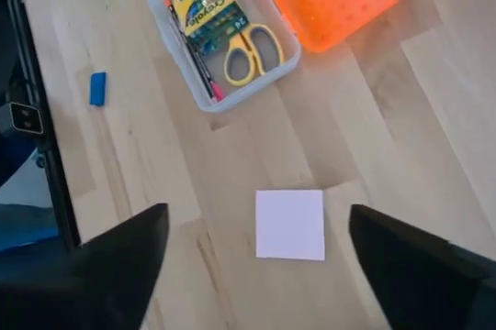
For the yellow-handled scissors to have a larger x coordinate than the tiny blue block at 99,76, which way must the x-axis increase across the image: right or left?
right

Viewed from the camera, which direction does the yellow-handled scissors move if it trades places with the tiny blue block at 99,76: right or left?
left

